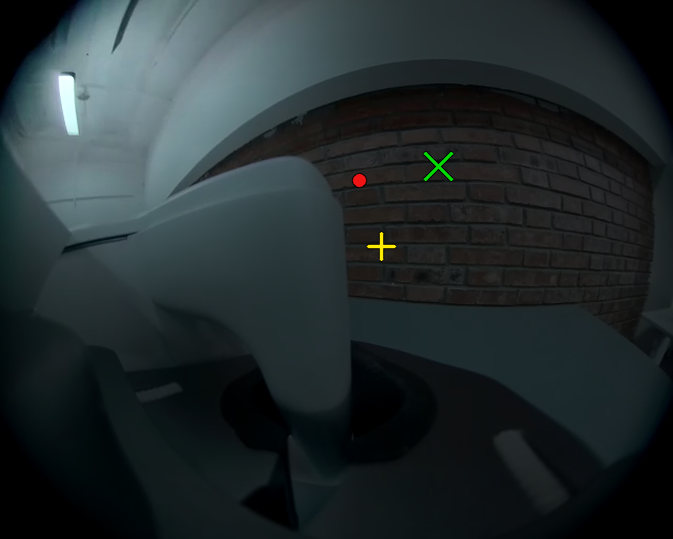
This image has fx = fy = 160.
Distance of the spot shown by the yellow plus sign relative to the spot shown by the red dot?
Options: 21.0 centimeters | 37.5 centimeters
21.0 centimeters
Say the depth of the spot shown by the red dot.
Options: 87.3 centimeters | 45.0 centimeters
45.0 centimeters
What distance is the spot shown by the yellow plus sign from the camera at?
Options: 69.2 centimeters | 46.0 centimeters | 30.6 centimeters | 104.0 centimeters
46.0 centimeters
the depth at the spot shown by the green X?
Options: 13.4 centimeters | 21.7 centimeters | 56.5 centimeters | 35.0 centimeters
35.0 centimeters
